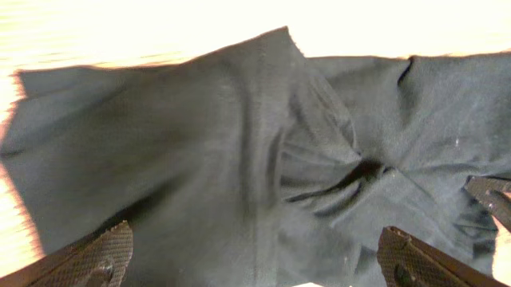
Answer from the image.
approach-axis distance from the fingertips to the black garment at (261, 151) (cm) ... 11.3
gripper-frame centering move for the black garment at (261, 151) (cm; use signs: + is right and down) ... (0.4, 2.5)
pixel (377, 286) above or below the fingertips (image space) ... below
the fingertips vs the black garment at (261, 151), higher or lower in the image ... lower
